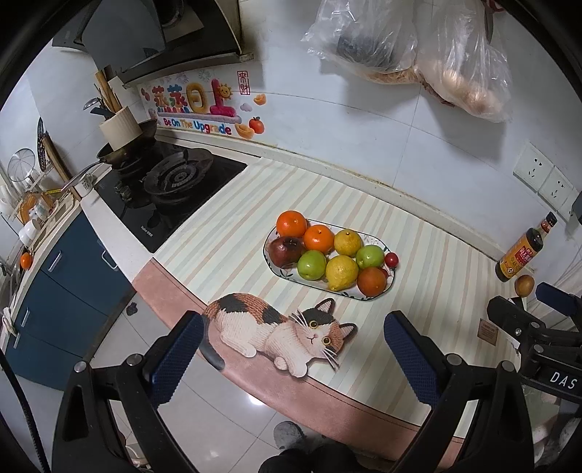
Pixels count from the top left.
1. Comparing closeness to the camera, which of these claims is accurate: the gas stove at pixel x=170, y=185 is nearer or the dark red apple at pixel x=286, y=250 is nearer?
The dark red apple is nearer.
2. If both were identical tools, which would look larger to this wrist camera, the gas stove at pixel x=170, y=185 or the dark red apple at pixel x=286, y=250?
The dark red apple.
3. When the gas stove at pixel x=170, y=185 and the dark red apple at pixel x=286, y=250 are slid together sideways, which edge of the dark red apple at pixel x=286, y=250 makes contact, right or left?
Left.
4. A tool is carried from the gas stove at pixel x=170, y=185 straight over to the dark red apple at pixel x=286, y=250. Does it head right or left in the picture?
Right.
